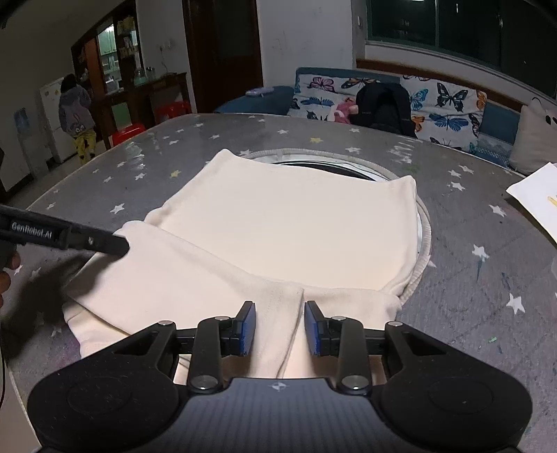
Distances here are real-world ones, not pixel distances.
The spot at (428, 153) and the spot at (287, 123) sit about 11.9 in from each other.
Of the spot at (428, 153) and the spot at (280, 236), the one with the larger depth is the spot at (428, 153).
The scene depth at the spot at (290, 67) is 68.1 in.
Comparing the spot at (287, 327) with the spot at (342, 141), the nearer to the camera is the spot at (287, 327).
